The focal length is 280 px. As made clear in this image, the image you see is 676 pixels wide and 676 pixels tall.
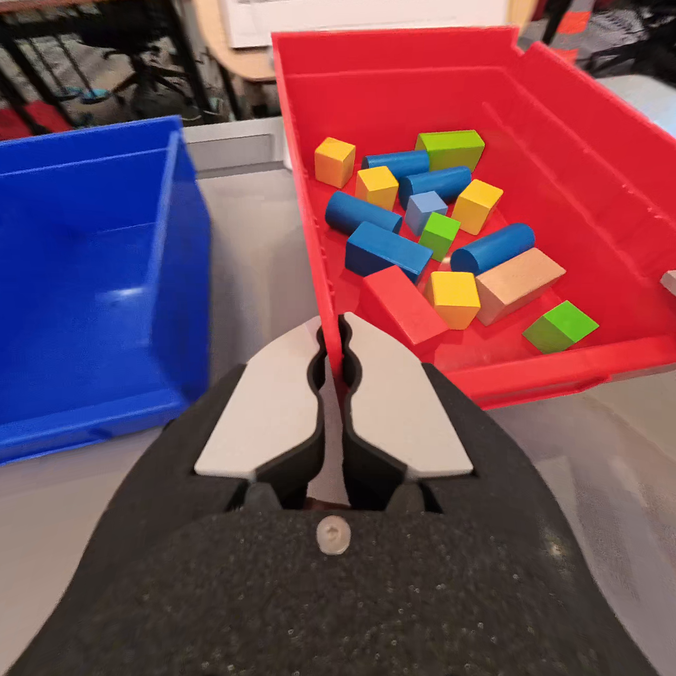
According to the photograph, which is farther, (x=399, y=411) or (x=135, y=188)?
(x=135, y=188)

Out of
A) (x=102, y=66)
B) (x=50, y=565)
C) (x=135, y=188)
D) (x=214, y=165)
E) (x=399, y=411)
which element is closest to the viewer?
(x=399, y=411)

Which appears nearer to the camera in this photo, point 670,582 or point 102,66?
point 670,582

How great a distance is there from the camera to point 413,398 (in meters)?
0.081

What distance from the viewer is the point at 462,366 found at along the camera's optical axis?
0.198 m

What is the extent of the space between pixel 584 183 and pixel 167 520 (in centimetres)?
29.6

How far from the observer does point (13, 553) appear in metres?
0.185

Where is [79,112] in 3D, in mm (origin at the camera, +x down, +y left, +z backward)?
(-1838, 2105, -2311)

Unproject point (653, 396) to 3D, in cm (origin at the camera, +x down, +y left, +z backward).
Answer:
(4.5, -24.1, -21.7)

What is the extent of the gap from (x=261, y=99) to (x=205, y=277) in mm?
2276

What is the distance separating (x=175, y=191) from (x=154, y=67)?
9.653 feet

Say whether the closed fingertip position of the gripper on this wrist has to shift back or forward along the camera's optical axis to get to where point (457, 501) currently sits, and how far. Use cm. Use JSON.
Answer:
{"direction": "back", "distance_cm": 8.6}

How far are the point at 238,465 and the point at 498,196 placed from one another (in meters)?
0.284

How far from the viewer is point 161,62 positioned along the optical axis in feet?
8.045

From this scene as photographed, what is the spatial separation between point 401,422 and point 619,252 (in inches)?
8.54

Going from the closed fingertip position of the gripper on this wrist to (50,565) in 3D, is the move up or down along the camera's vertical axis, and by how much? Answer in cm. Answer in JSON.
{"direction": "down", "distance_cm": 15.5}

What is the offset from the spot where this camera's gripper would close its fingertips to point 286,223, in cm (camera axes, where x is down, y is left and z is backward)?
(-13.3, 6.3, -20.9)

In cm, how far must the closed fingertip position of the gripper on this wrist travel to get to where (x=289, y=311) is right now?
14.5

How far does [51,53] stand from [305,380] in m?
4.910

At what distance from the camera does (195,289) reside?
245 millimetres

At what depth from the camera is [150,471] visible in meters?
0.063

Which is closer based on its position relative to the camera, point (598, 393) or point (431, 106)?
point (598, 393)

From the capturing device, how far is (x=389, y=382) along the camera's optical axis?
0.286 ft

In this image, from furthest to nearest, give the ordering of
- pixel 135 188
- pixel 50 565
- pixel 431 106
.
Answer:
pixel 135 188
pixel 431 106
pixel 50 565

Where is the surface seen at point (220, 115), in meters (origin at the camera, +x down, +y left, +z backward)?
(-1.660, 0.873, -2.114)

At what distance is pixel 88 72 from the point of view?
2751 mm

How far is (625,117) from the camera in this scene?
7.01 inches
